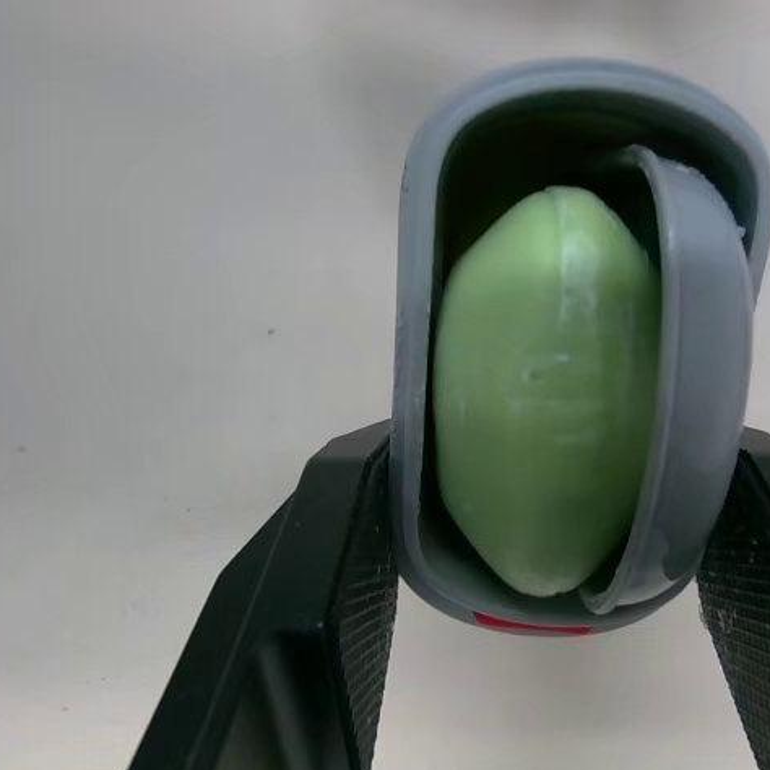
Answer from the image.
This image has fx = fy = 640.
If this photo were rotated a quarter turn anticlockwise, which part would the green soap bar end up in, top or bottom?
top
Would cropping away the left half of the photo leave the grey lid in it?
yes
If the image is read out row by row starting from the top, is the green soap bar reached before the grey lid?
no
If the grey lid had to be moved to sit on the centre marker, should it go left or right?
left
